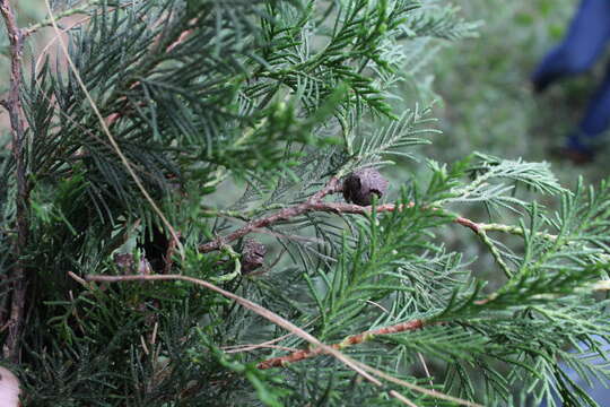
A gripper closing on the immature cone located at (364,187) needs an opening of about 2 cm.
